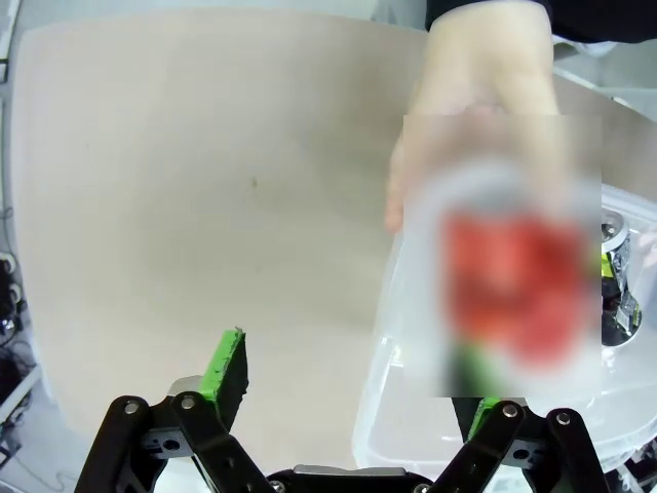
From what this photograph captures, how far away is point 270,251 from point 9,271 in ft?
5.253

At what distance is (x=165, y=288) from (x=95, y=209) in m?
0.119

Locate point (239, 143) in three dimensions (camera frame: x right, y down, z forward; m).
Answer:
(-0.085, -0.104, 0.339)

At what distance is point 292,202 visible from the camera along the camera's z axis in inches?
14.18

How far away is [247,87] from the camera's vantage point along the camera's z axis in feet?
1.058

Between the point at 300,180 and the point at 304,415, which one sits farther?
the point at 304,415

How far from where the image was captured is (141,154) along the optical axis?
336mm

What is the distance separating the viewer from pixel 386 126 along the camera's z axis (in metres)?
0.341

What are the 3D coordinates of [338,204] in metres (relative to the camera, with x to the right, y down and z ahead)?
(0.010, -0.046, 0.363)

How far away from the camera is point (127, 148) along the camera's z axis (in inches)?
13.12

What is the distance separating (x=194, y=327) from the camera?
15.74 inches

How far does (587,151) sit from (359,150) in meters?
0.271

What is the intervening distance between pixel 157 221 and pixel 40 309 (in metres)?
0.235

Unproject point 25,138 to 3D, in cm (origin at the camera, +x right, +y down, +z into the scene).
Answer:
(-35.7, -13.4, 31.7)

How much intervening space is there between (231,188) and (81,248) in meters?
0.199

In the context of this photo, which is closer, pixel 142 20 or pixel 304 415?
pixel 142 20

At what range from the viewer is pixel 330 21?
12.01 inches

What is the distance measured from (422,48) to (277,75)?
143 millimetres

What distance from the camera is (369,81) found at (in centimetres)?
32.6

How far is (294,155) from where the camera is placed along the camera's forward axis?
346 millimetres

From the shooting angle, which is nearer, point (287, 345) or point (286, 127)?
point (286, 127)
